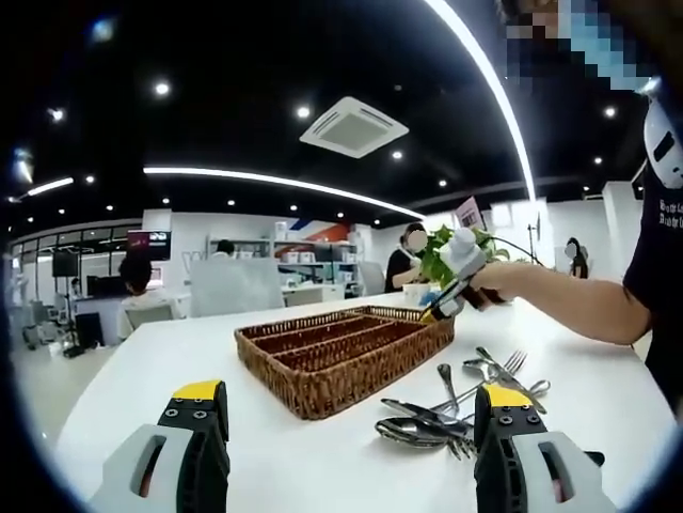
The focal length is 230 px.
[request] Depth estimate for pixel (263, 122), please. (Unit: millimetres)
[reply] The depth is 2086 mm.
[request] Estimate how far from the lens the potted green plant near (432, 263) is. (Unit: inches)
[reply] 31.8 in or so.
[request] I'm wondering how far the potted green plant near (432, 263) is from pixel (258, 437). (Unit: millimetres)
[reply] About 782 mm, straight-line.
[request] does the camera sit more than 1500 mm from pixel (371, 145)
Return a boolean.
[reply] true
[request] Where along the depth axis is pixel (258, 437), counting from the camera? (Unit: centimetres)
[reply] It's roughly 14.8 cm from the lens.
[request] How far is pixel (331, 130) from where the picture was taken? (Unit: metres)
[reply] Roughly 2.164 m.
